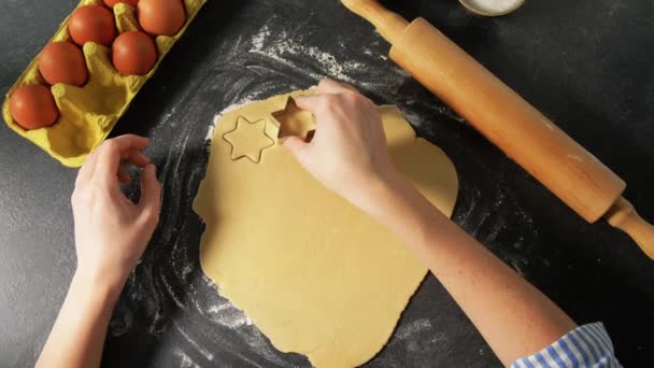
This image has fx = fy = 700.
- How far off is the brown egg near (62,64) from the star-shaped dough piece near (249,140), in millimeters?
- The distance is about 185 mm.
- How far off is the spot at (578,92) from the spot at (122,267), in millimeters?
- The distance is about 451 mm.
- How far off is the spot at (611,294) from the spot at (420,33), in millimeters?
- The distance is about 286 mm.
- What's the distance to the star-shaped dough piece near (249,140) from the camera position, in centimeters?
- It's roughly 65.6 cm from the lens.
